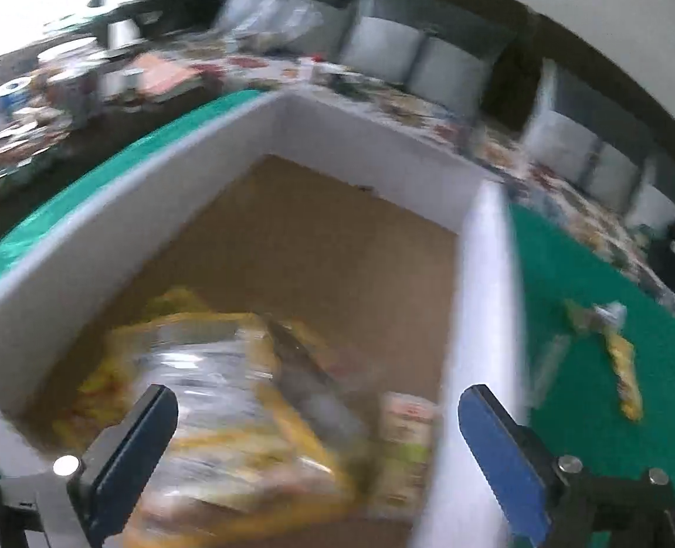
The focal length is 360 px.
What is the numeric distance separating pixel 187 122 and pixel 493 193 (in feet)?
1.479

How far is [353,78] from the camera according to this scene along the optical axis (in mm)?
988

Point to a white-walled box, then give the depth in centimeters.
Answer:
[217, 160], 34.7 centimeters

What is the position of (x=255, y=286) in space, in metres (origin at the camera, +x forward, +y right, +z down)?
(0.317, -0.073, 0.011)

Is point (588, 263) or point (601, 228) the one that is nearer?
point (588, 263)

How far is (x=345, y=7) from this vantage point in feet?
3.594

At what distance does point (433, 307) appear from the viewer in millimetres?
367

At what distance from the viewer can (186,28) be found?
1210 millimetres

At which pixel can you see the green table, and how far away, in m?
[599,295], 0.516 m

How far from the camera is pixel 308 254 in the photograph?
0.364 meters

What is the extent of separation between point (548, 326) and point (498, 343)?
23.1 centimetres

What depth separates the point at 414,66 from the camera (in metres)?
1.116

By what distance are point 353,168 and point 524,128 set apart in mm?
1150

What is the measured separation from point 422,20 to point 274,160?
103.5cm

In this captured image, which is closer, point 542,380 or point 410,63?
point 542,380

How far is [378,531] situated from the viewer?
0.652ft

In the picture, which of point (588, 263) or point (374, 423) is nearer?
point (374, 423)

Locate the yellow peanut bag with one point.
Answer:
(229, 412)

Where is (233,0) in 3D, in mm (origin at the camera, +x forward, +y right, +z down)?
(1109, -400, -1123)

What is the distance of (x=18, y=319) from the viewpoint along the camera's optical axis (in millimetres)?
154
